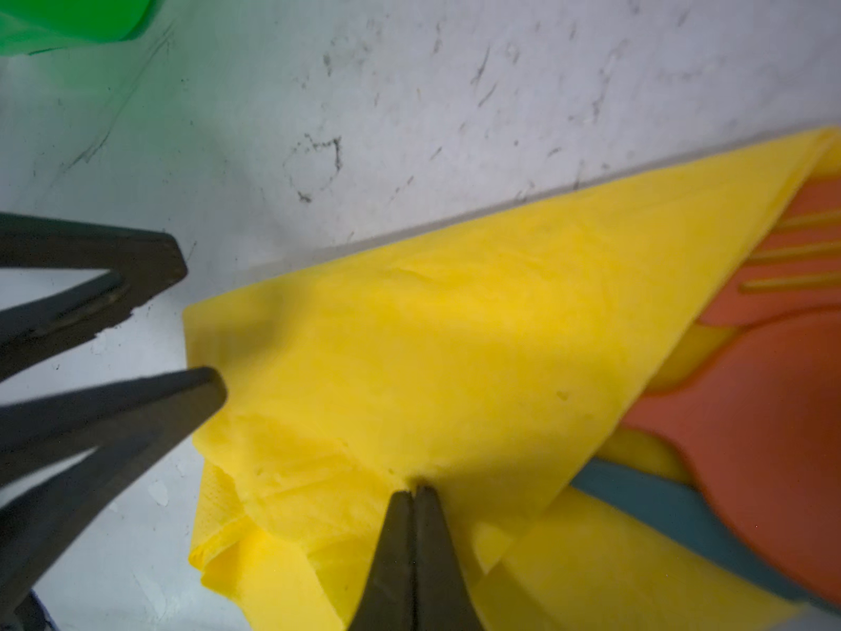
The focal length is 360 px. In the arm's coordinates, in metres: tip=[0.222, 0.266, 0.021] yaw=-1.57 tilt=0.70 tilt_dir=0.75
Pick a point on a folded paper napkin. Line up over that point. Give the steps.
Folded paper napkin: pixel (404, 355)
Spot straight below the gripper: (411, 505)
Offset right in the image ≈ 0.001 m
Offset up in the image ≈ 0.038 m
Image right, in the arm's axes = (cos(yaw), sin(yaw)) = (cos(-1.57), sin(-1.57)) = (0.001, -1.000)
Image up, in the arm's axes = (-sin(yaw), cos(yaw)) = (1.000, 0.001)
Move = offset right * image right + offset up * image up = 0.001 * (0.001, -1.000) + 0.038 * (1.000, 0.001) = (0.038, -0.001) m
New position = tip + move = (0.222, 0.266) + (0.038, -0.001) = (0.260, 0.265) m
Distance to move = sqrt(0.038^2 + (-0.001)^2) = 0.038 m
Lined up before the move (within 0.02 m)? 0.038 >= 0.02, so no
